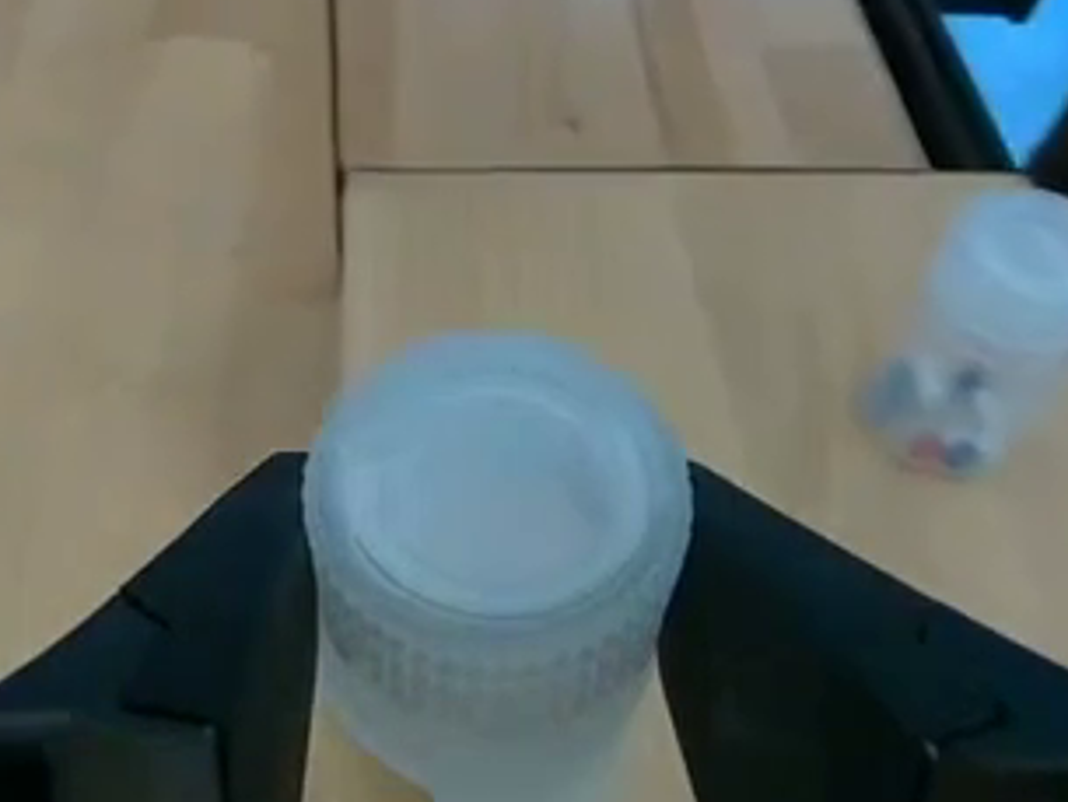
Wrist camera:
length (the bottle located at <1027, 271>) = 6.8 cm
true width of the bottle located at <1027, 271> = 3.1 cm
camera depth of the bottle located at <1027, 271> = 22.1 cm
